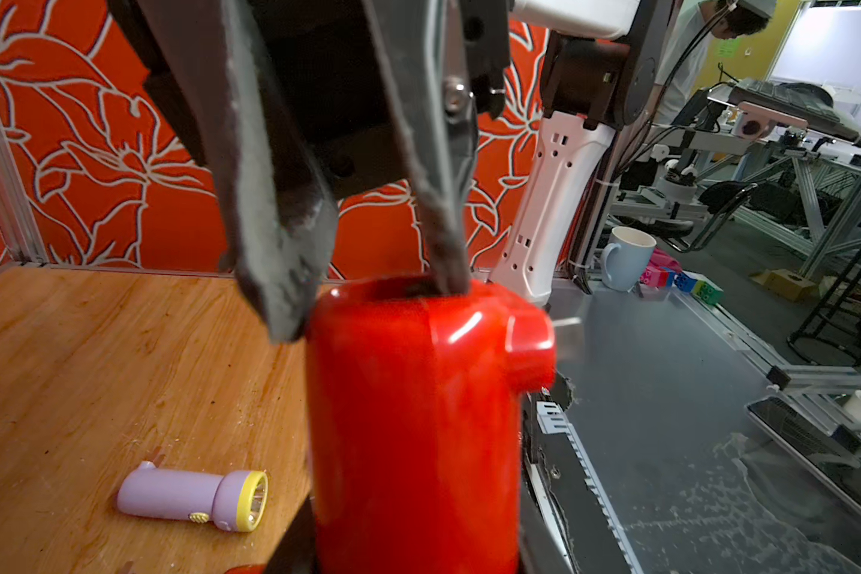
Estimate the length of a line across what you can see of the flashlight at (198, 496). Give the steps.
Physical size: about 12.7 cm
Endpoints: (119, 489), (265, 502)
Apparent size = sqrt((265 - 119)^2 + (502 - 489)^2) = 147 px
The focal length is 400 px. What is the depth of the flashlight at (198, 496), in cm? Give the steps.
Depth = focal length * physical size / apparent size = 400 * 12.7 / 147 = 34.6 cm
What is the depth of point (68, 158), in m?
0.663
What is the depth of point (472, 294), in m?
0.067
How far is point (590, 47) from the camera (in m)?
0.345
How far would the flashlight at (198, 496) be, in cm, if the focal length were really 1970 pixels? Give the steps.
Depth = focal length * physical size / apparent size = 1970 * 12.7 / 147 = 170.2 cm
